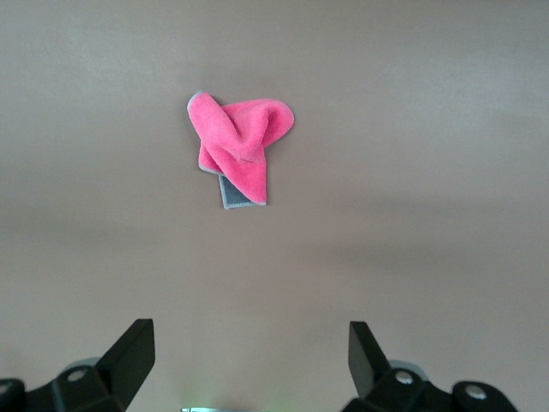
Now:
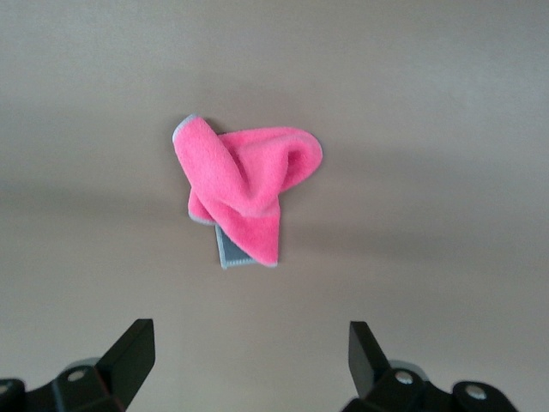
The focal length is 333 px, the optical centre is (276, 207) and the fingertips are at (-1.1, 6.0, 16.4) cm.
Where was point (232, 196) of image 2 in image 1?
[229, 142]
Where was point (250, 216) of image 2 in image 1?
[243, 159]
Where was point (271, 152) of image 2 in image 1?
[255, 112]
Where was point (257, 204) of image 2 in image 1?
[247, 147]
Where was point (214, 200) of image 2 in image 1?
[217, 147]
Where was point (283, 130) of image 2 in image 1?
[264, 100]
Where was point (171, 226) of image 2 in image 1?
[186, 179]
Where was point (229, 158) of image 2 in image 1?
[227, 118]
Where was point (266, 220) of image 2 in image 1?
[255, 167]
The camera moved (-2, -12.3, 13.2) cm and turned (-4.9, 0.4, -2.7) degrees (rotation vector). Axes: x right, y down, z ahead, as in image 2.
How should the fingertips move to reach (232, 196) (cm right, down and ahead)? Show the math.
Same point in image 1: (229, 142)
Lens distortion: small
Corrected for the turn = (229, 142) rotated by (4.9, -0.4, 2.7) degrees = (229, 110)
Disparity in y = 110 − 196 = -86 px
Pixels from centre = 110 − 207 = -97 px
Depth = (focal length × move down − pixels from centre × move ahead) ÷ disparity = (333 × (-12.3) − (-97) × 13.2) ÷ (-86) = (-4095.9 − (-1280.4)) ÷ (-86) = -2815.5 ÷ (-86) = 32.7 cm
Right of the camera = (x − centre x) × depth ÷ focal length = (232 − 276) × 32.7 ÷ 333 = -4.3 cm
Down from the camera = (y − centre y) × depth ÷ focal length = (196 − 207) × 32.7 ÷ 333 = -1.1 cm
Offset = (right, down, depth) − fingertips = (-4.3, -1.1, 32.7) − (-1.1, 6.0, 16.4) = (-3.2, -7.1, 16.3) cm
If I closed now, would that point be between the fingertips? no
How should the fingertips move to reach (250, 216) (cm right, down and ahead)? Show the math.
Same point in image 1: (243, 159)
Lens distortion: small
Corrected for the turn = (243, 159) rotated by (4.9, -0.4, 2.7) degrees = (243, 128)
Disparity in y = 128 − 216 = -88 px
Pixels from centre = 128 − 207 = -79 px
Depth = (focal length × move down − pixels from centre × move ahead) ÷ disparity = (333 × (-12.3) − (-79) × 13.2) ÷ (-88) = (-4095.9 − (-1042.8)) ÷ (-88) = -3053.1 ÷ (-88) = 34.7 cm
Right of the camera = (x − centre x) × depth ÷ focal length = (250 − 276) × 34.7 ÷ 333 = -2.7 cm
Down from the camera = (y − centre y) × depth ÷ focal length = (216 − 207) × 34.7 ÷ 333 = 0.9 cm
Offset = (right, down, depth) − fingertips = (-2.7, 0.9, 34.7) − (-1.1, 6.0, 16.4) = (-1.6, -5.1, 18.3) cm
If I closed now, would that point be between the fingertips? no
